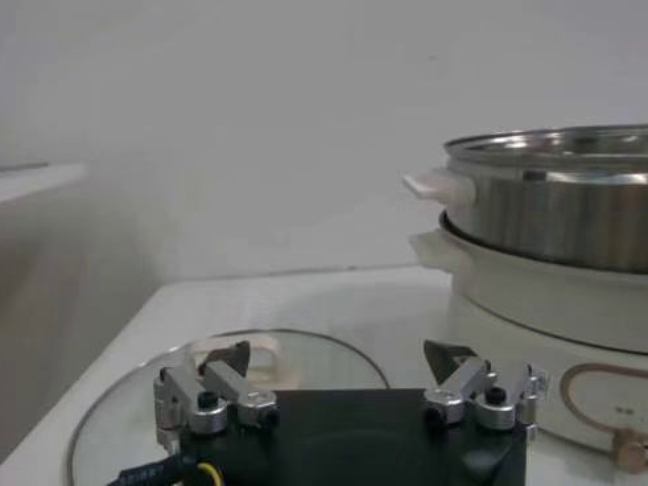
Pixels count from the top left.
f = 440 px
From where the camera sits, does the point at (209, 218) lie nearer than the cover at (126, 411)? No.
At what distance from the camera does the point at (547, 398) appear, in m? Seen from the camera, the point at (547, 398) lies at a depth of 0.318 m.
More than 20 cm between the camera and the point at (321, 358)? Yes.
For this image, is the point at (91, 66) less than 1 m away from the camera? Yes.
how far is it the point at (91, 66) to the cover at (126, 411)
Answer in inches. As the crow flies, the point at (91, 66) to the cover at (126, 411) is 19.7 in.
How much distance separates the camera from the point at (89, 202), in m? From the viewpoint of this photo, the point at (89, 202) is 0.689 m away.
